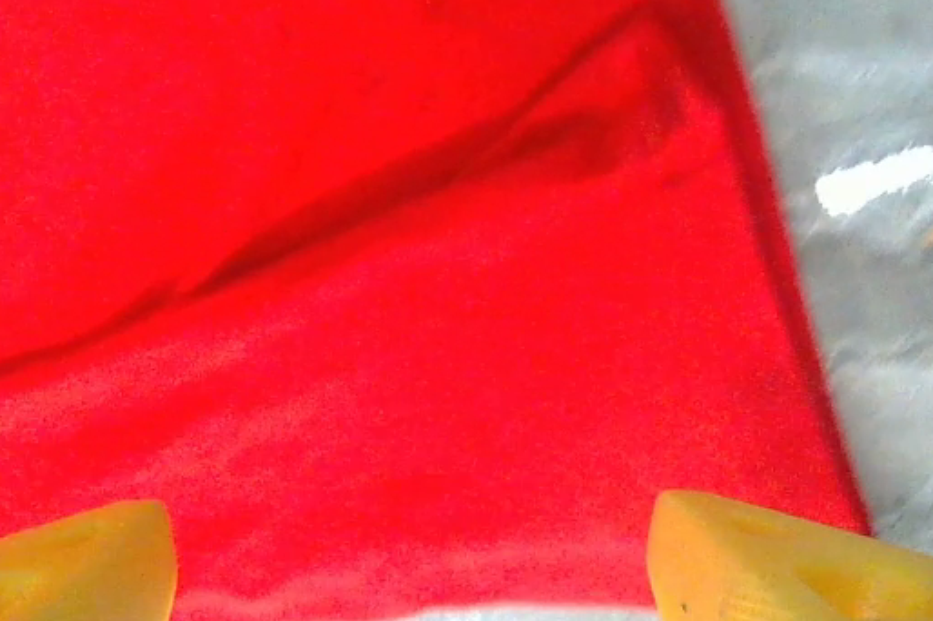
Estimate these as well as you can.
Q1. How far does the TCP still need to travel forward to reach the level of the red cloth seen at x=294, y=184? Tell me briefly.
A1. Roughly 9.7cm.

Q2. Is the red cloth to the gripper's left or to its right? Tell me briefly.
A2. Hmm, left.

